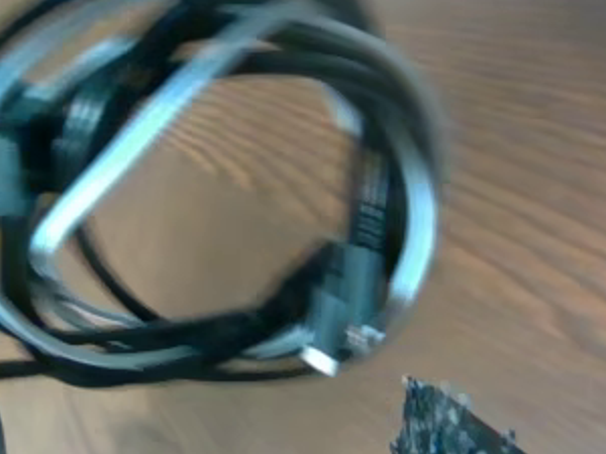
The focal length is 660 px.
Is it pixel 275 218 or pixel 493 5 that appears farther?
pixel 275 218

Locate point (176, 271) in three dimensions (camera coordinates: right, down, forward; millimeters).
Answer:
(-104, 36, 529)

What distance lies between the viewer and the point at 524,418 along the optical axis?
300 mm

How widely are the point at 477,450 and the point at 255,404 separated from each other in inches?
13.60

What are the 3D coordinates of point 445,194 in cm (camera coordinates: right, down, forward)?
(7.4, -1.7, 37.2)

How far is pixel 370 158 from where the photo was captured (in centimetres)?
15.5

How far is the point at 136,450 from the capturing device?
48.5 centimetres

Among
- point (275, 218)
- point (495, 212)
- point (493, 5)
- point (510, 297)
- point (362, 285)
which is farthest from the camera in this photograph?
point (275, 218)

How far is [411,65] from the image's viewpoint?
42.4 cm

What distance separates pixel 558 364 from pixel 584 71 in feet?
0.464

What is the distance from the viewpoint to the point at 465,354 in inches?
12.98

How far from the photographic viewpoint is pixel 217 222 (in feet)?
1.679

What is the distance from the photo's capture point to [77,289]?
0.645 m

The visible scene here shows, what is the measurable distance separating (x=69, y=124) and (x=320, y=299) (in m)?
0.082

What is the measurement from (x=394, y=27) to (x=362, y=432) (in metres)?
0.258

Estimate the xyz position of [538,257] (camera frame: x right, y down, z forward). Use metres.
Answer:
(0.105, 0.014, 0.322)

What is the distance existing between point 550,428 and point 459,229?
0.352 ft

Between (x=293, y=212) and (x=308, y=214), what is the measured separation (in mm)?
14

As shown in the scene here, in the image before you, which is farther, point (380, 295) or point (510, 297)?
point (510, 297)

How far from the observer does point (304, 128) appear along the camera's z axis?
477 mm

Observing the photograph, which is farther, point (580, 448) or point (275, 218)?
point (275, 218)

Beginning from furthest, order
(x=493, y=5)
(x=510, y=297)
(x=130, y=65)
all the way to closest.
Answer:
(x=493, y=5) > (x=510, y=297) > (x=130, y=65)

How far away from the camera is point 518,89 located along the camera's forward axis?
363 mm
